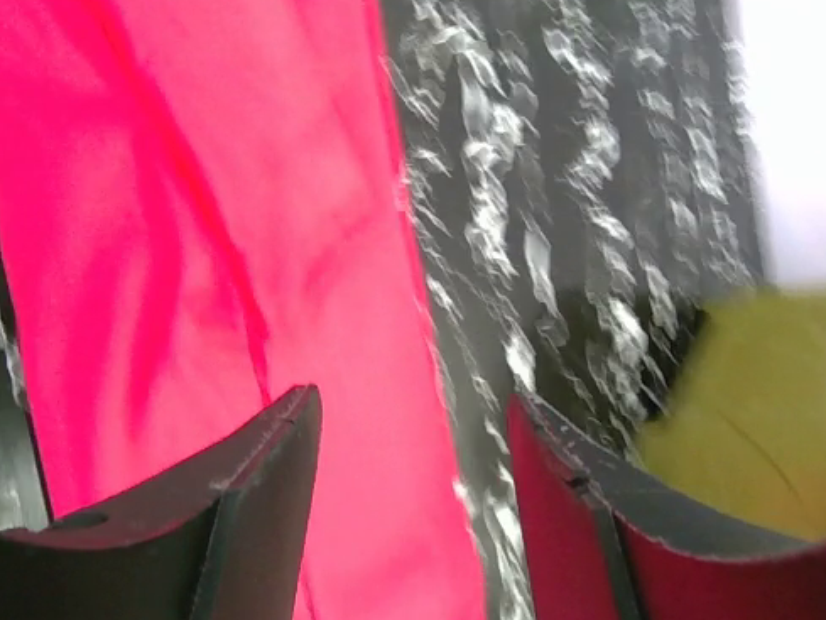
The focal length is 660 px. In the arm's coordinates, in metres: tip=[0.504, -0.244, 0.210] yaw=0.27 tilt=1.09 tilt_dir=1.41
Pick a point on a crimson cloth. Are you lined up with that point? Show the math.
Crimson cloth: pixel (176, 75)
Going straight down, the gripper lands at: (151, 382)
Error right in the picture ≈ 0.003 m
Error up in the picture ≈ 0.142 m
Picture right, in the arm's axes = (cos(yaw), sin(yaw)) = (cos(0.27), sin(0.27)) = (0.964, 0.267)
Picture up, in the arm's axes = (-sin(yaw), cos(yaw)) = (-0.267, 0.964)
Move = error right * picture right + error up * picture up = 0.003 * (0.964, 0.267) + 0.142 * (-0.267, 0.964) = (-0.035, 0.138) m
Goal = tip + move = (0.504, -0.244) + (-0.035, 0.138) = (0.469, -0.106) m
Length of the move = sqrt((-0.035)^2 + 0.138^2) = 0.142 m
Lined up (within 0.02 m)? 0.142 >= 0.02, so no
